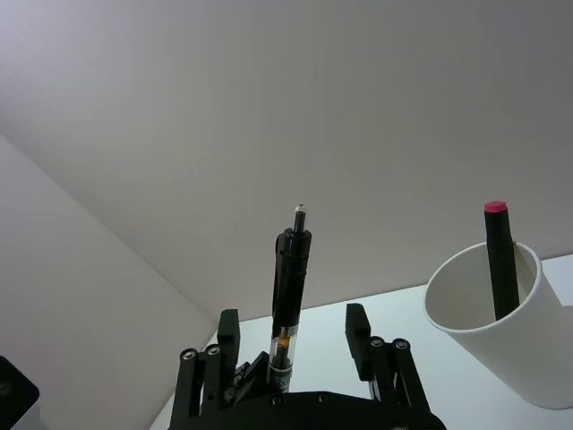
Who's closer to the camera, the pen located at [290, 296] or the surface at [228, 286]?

the pen located at [290, 296]

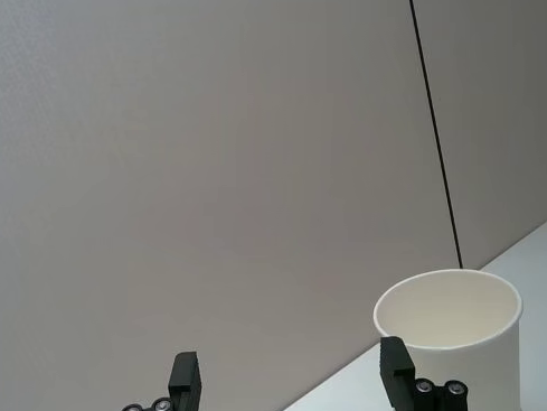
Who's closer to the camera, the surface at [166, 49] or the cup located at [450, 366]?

the cup located at [450, 366]

